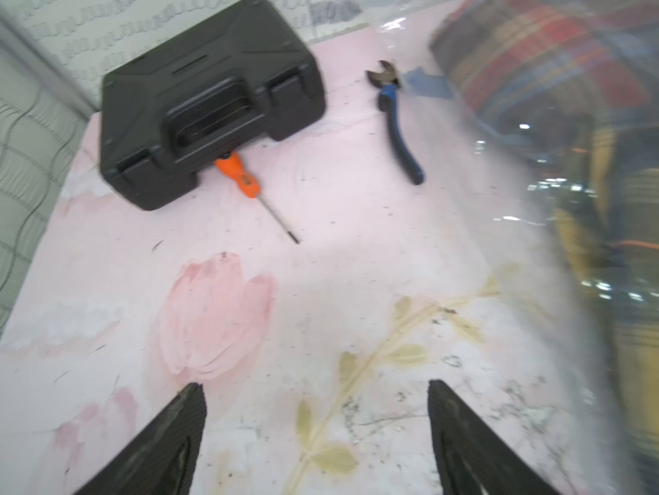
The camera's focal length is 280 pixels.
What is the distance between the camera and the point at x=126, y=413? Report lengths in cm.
22.0 cm
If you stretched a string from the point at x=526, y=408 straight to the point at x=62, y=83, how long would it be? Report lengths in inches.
26.3 in
